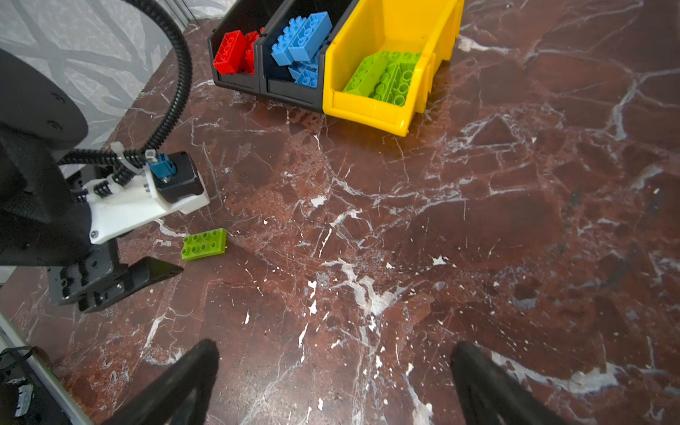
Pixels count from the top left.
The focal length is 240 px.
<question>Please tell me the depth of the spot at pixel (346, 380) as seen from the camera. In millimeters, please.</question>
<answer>232 mm</answer>
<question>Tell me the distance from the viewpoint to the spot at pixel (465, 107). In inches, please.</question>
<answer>11.9 in</answer>
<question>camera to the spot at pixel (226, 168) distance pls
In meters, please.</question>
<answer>0.386 m</answer>
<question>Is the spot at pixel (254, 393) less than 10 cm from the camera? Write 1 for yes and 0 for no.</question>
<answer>0</answer>
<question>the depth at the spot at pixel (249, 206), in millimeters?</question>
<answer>345 mm</answer>
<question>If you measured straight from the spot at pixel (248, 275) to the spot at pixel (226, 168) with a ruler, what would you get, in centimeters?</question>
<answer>17.3 cm</answer>
